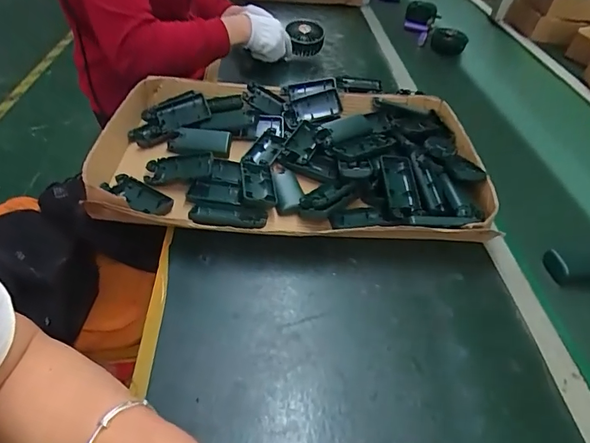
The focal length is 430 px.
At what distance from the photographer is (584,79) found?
1043mm

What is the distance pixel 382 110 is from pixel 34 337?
58.7 centimetres

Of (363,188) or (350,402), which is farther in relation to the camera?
(363,188)

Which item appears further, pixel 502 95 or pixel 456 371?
pixel 502 95

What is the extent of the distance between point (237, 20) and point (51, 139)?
1.320m

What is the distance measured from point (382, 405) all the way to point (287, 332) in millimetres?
114

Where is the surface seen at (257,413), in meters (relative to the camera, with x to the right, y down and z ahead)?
(-0.033, 0.170, 0.377)

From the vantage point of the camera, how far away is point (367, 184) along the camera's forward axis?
58.3 centimetres

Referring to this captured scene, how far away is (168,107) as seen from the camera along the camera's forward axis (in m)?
0.676

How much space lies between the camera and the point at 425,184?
1.904ft

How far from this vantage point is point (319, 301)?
473mm

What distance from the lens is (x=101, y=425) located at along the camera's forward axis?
305 millimetres

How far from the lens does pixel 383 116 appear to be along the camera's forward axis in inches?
28.18

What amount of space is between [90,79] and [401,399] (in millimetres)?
793

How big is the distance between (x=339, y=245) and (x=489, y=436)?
0.837ft

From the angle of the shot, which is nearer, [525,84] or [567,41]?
[525,84]

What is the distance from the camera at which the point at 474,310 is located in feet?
1.575

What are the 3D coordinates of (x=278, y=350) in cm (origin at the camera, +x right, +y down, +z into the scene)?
(-1.6, 12.8, 42.4)

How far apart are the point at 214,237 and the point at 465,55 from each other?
912 millimetres

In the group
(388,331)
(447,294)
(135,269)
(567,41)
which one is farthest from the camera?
(567,41)

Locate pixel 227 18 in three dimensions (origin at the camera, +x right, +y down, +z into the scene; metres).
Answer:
(-0.132, -0.397, 0.837)

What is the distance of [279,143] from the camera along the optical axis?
0.671 metres

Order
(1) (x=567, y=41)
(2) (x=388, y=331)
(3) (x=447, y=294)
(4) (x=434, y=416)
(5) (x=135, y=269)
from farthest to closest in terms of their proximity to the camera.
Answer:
(1) (x=567, y=41)
(5) (x=135, y=269)
(3) (x=447, y=294)
(2) (x=388, y=331)
(4) (x=434, y=416)
